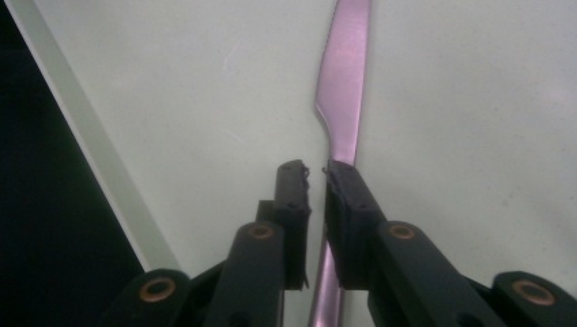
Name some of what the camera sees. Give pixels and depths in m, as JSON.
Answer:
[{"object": "knife handle", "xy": [324, 273], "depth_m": 0.102}]

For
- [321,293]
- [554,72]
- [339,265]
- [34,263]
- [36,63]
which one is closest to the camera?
[339,265]

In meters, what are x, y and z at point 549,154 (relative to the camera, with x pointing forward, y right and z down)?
(0.121, 0.107, -0.004)

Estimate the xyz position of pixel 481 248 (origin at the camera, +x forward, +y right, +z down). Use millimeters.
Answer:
(119, 78, 35)

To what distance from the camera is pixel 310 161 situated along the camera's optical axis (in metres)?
0.136

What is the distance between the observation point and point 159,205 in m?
0.144

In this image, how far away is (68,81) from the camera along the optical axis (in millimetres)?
160

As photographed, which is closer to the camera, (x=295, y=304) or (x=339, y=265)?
(x=339, y=265)

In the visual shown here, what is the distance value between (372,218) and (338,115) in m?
0.072

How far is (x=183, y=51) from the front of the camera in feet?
0.514

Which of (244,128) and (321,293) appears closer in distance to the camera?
(321,293)

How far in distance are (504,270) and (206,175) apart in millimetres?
133

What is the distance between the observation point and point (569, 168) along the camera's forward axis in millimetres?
119

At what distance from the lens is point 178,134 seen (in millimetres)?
149

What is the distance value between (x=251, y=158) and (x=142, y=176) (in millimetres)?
57

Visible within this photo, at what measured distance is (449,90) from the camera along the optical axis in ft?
0.430

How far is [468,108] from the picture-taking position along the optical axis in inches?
5.06

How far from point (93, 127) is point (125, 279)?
7.9cm
